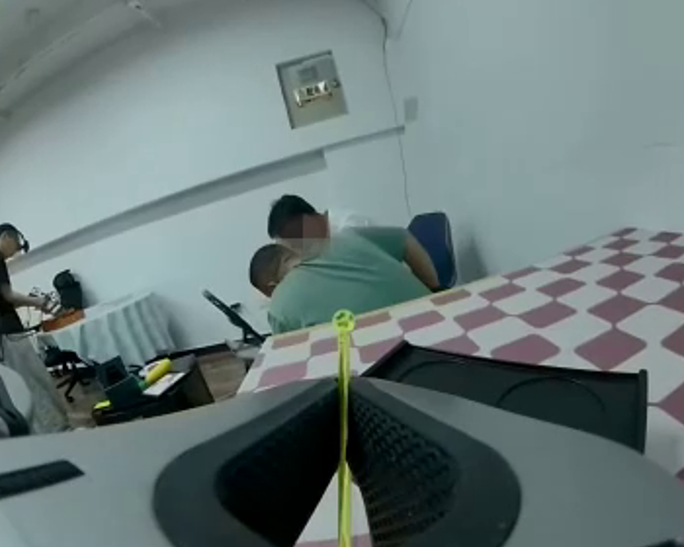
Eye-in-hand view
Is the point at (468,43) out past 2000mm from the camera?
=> no
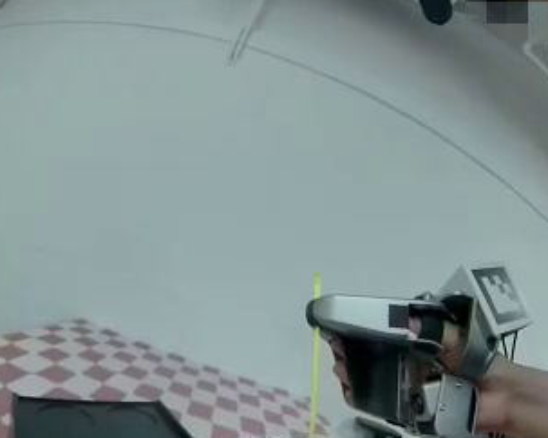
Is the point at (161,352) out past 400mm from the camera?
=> yes
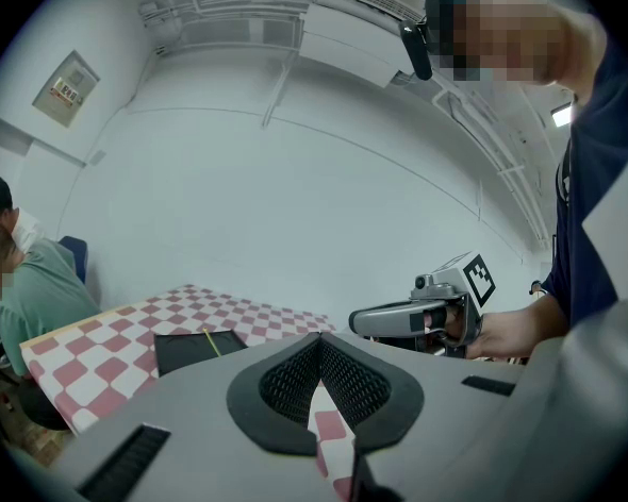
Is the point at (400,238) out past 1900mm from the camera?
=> no
